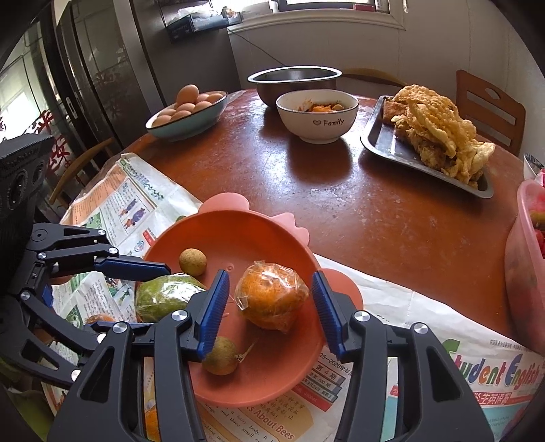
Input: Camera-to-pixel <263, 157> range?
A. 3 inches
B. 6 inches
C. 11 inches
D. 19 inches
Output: C
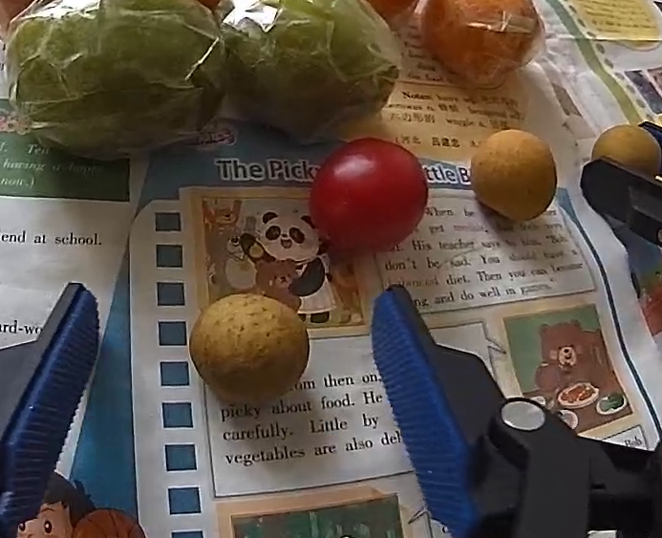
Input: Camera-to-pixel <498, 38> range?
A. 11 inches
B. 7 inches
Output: B
